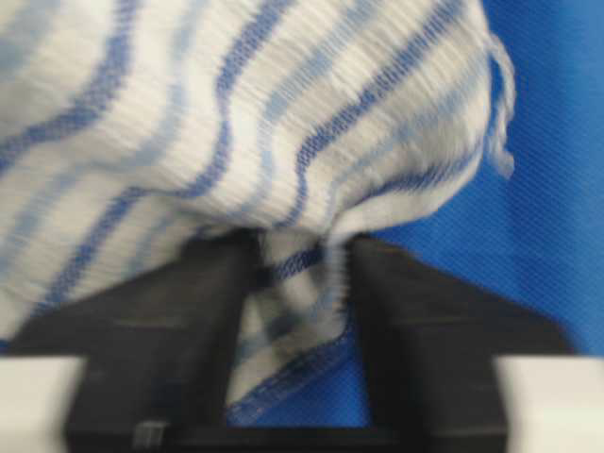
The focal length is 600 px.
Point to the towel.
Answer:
[284, 113]

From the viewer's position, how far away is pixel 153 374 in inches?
3.49

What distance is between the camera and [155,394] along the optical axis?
8.8cm

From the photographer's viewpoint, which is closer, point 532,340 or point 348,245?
point 532,340

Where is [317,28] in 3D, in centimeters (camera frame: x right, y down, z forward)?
(0.8, -6.1, 18.8)

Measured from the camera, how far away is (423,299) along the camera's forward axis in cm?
10.5

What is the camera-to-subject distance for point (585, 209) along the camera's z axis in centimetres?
16.4

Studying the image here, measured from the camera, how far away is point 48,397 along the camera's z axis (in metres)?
0.080

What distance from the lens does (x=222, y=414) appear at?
0.133m

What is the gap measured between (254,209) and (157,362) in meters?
0.098

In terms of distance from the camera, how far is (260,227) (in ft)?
0.636

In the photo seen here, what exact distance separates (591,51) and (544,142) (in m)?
0.029

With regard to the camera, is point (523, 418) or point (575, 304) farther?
point (575, 304)

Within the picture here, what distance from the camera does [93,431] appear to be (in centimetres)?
8.5

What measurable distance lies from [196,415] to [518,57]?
129 millimetres

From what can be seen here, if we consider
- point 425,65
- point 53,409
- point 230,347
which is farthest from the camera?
point 425,65

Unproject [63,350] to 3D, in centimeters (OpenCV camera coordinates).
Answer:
(-3.4, 1.9, 9.0)
